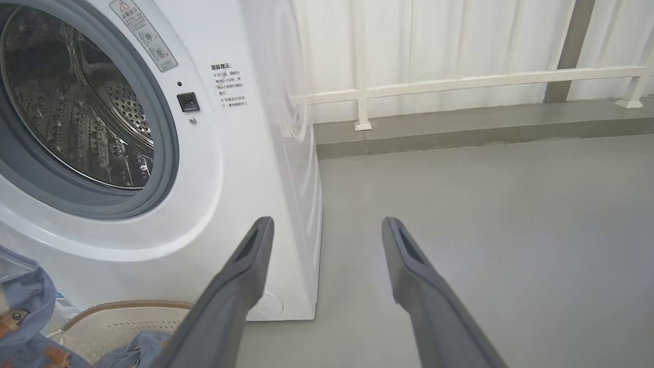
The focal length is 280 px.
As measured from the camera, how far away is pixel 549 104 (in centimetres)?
118.7

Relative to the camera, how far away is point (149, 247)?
18.02 inches

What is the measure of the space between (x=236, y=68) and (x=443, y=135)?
96.5 cm

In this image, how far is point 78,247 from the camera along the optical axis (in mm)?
453

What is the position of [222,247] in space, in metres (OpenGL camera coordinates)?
(-0.165, -0.100, -0.431)

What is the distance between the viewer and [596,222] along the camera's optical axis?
686 mm

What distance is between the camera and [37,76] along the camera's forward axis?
498 mm

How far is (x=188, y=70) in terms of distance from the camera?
301 mm

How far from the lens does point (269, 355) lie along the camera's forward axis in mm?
514

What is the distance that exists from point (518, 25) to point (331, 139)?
807 mm

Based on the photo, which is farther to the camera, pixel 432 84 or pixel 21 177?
pixel 432 84

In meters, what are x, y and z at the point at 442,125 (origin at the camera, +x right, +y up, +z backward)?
(0.470, 0.239, -1.127)

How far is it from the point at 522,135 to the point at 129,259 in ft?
4.240

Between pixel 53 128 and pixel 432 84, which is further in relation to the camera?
pixel 432 84

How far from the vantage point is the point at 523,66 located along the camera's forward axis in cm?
107.2

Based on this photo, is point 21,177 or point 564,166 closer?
point 21,177

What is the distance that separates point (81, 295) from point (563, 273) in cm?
99.2

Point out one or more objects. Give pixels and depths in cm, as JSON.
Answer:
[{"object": "low white rail", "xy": [463, 80], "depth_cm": 107.9}]
